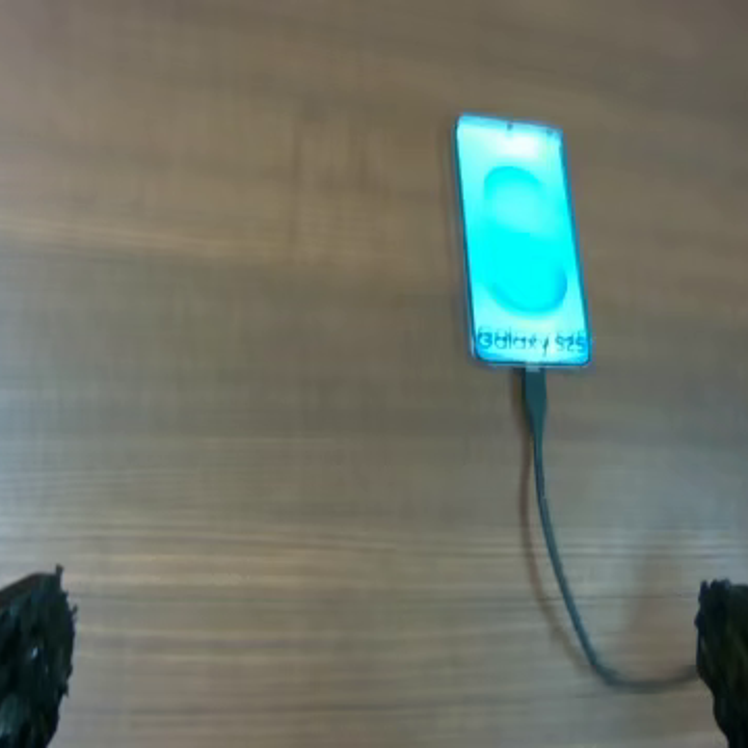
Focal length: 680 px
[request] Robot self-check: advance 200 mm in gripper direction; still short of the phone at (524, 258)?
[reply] yes
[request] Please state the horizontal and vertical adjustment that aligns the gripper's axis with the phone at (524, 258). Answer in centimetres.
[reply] 6.9 to the right / 3.3 down
